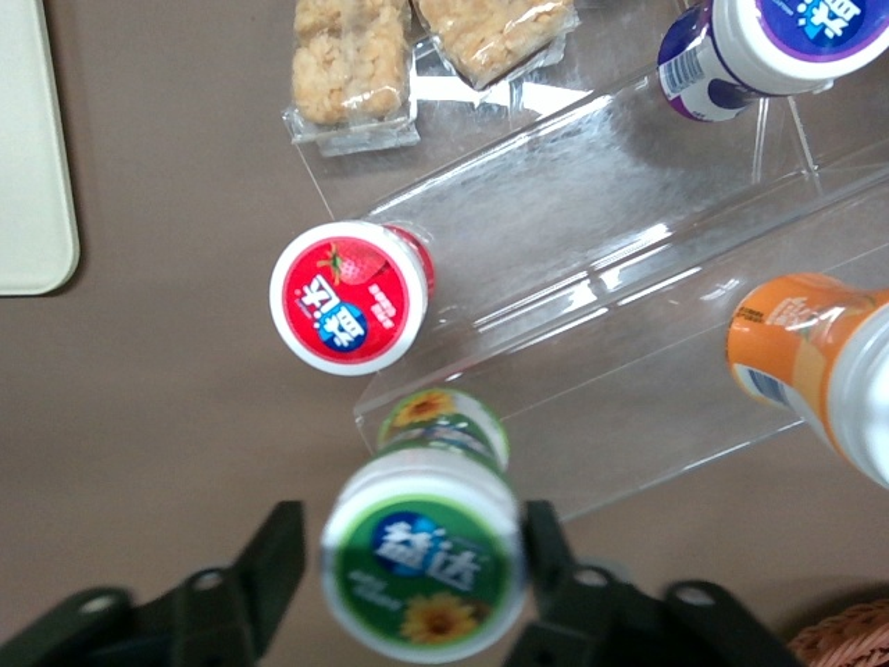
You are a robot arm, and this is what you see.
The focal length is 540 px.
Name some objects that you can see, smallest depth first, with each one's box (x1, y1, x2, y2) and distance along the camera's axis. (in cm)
1. orange gum bottle: [726, 274, 889, 488], 14.7 cm
2. wrapped snack bar: [414, 0, 579, 90], 28.4 cm
3. wrapped snack bar: [283, 0, 418, 154], 28.5 cm
4. clear plastic tray: [299, 0, 685, 220], 32.4 cm
5. clear plastic tray: [356, 58, 889, 517], 34.8 cm
6. white plastic tray: [0, 0, 79, 296], 36.4 cm

